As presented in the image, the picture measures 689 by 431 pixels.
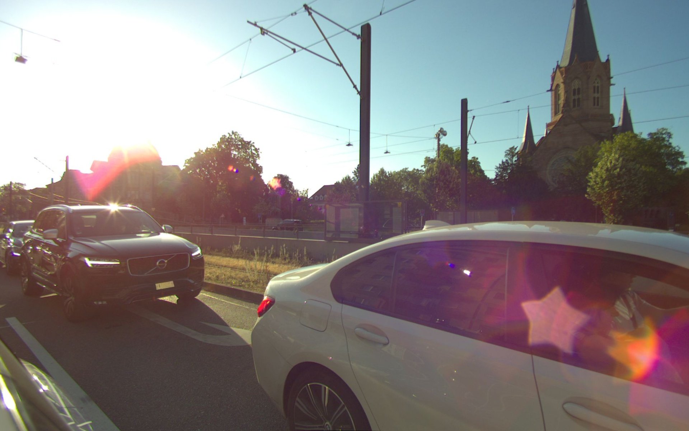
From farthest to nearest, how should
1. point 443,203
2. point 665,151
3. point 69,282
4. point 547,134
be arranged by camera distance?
point 547,134 > point 665,151 > point 443,203 > point 69,282

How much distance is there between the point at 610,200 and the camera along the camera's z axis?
26537 mm

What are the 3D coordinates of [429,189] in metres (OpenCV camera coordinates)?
(8.97, -2.39, 35.55)

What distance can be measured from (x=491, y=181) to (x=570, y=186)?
1285 centimetres

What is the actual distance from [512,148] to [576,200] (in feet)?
48.4

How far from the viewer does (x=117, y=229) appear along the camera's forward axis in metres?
7.22

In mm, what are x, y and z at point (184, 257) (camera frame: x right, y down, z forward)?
(-2490, 674, 5761)

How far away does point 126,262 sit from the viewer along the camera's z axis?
16.5 feet

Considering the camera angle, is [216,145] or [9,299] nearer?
[9,299]

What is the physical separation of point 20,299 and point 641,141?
66161mm

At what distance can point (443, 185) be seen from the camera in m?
34.5

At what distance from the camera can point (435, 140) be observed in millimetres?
42497

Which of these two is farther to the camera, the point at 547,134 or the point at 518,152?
the point at 547,134

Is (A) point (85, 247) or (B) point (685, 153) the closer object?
(A) point (85, 247)

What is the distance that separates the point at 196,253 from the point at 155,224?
1554 mm

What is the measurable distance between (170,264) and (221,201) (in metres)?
61.7

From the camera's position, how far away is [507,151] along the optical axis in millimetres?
67486

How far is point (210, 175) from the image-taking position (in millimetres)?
75510

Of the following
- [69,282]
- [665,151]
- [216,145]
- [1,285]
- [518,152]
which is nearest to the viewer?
[69,282]

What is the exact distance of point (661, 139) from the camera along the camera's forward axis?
4858cm

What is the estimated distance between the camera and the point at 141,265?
5.33 m

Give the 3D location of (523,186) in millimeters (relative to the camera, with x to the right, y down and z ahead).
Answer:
(31573, -4594, 61310)

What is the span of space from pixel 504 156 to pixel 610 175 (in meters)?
44.6
